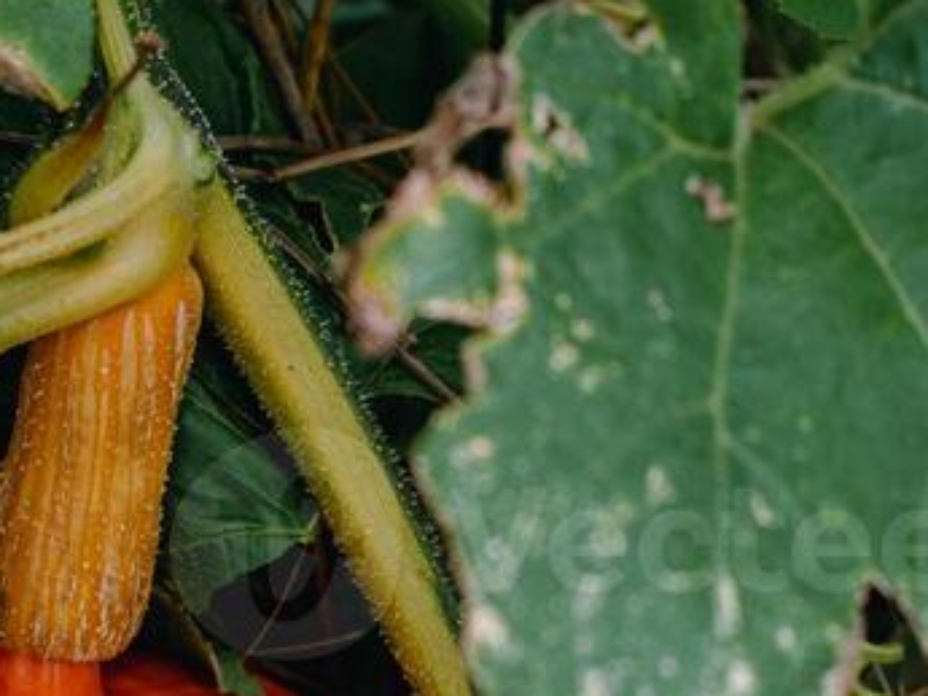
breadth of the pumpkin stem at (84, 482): 0.03 m
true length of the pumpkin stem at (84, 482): 0.08 m
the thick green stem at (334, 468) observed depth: 0.77 m
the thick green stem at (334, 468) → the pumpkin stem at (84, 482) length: 0.05 m
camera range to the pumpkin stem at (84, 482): 0.76 m
